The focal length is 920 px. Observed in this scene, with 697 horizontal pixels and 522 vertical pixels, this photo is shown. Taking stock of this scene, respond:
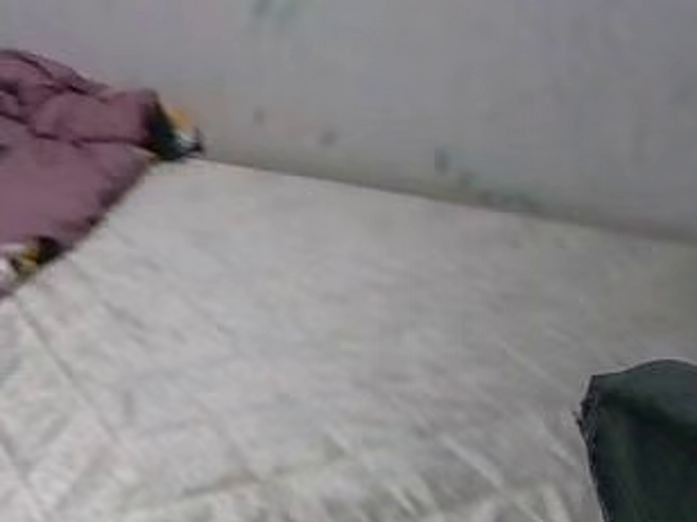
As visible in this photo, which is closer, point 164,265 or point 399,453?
point 399,453

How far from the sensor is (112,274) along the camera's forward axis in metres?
1.106

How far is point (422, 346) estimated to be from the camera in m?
1.031

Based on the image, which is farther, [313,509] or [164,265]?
[164,265]

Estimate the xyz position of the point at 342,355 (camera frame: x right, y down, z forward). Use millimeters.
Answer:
(-8, 102, 989)

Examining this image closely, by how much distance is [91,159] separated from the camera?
135.5 centimetres

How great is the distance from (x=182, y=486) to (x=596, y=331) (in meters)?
0.568

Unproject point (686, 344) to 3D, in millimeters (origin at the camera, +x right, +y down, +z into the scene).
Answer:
(383, 99, 1115)

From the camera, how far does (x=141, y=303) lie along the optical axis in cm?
104.2

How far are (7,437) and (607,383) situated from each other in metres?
0.773

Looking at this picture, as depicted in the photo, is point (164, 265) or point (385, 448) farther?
point (164, 265)

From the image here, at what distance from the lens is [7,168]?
129.1 centimetres

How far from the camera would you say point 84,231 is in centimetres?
120.1

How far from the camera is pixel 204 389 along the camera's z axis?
35.26 inches

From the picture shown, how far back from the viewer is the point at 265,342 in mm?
1000

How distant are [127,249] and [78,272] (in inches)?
3.64

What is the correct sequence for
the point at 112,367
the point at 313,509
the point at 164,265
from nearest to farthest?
the point at 313,509 < the point at 112,367 < the point at 164,265

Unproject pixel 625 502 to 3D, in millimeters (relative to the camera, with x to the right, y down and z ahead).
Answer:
(28, 25, 98)

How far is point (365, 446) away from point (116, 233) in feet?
1.744

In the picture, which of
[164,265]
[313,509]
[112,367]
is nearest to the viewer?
[313,509]

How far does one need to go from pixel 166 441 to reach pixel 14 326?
269 mm

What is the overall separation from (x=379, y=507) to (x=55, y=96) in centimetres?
99.1

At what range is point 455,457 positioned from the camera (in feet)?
2.779
